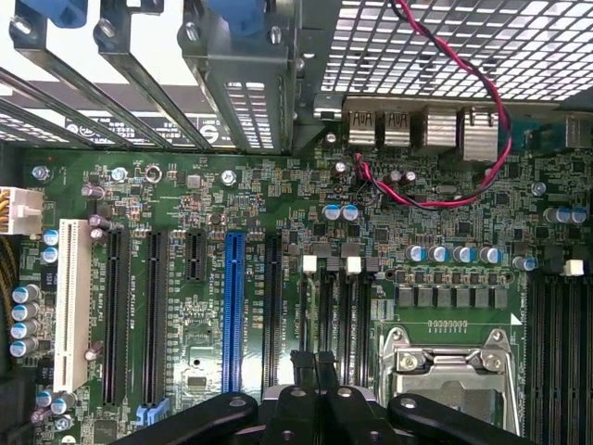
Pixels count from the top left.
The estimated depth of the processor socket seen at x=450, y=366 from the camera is 7.6 in.
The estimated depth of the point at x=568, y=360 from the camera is 7.9 in.
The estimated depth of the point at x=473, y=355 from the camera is 7.7 in.
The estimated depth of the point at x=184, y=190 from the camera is 7.8 in.
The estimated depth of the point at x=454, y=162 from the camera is 7.3 in.
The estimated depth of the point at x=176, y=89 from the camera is 4.5 in.
